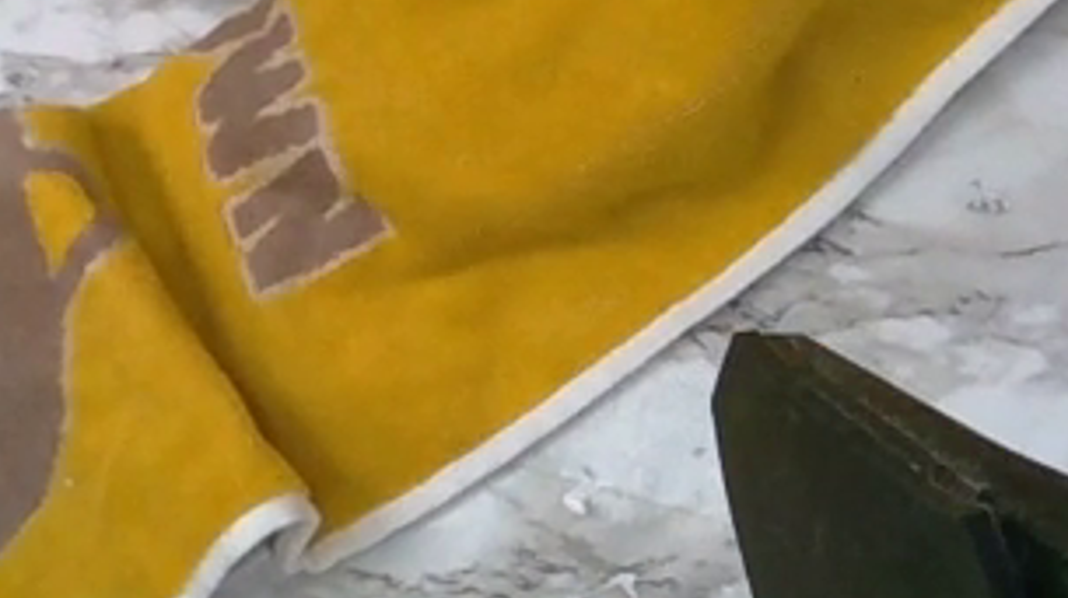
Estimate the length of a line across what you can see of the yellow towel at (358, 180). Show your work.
Actual span ~ 12.0 cm
Edges: (222, 30), (569, 415)
Span in the image = sqrt((569 - 222)**2 + (415 - 30)**2) = 518 px
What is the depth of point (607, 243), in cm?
31.9
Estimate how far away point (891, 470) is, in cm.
10.5
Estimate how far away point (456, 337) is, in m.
0.33
